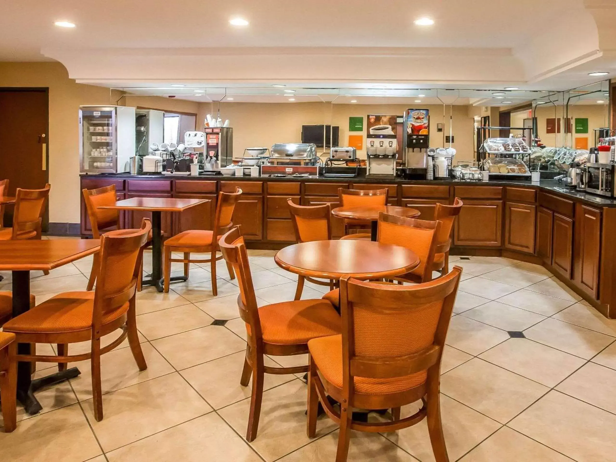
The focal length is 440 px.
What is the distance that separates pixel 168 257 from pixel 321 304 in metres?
2.32

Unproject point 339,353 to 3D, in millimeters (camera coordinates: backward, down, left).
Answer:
(-1843, 511, -131)

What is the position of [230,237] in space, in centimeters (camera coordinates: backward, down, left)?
(-229, 4, 40)

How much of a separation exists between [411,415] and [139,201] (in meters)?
3.54

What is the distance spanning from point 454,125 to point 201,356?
17.9ft

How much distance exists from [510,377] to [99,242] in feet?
8.75

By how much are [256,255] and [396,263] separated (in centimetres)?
395

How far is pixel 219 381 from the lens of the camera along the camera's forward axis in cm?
265

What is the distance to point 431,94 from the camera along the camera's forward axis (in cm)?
675

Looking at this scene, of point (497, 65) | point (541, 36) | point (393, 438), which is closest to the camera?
point (393, 438)

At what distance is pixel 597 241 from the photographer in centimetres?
374

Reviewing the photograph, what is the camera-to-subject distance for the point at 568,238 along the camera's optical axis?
437 cm

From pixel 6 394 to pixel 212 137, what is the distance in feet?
17.4

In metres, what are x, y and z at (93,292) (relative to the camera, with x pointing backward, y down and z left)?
(-2.58, 0.35, 1.23)

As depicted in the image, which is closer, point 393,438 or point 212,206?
point 393,438

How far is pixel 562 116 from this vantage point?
247 inches

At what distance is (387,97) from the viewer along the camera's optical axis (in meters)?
6.88

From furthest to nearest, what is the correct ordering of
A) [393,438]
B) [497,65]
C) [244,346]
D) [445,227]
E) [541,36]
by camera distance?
[497,65] > [541,36] > [445,227] > [244,346] > [393,438]

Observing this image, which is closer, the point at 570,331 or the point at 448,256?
the point at 570,331

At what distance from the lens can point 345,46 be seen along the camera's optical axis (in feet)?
19.1

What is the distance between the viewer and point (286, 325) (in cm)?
218

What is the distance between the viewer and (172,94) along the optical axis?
7.16 m

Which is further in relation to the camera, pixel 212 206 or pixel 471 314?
pixel 212 206
